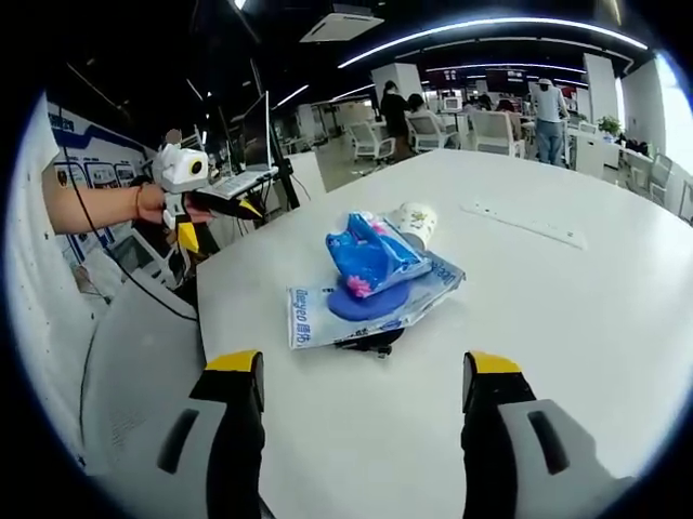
Quick check: width of the blue tissue pack at (374, 258)? Roughly is fine. Reply in plain English.
The blue tissue pack at (374, 258): about 10 centimeters.
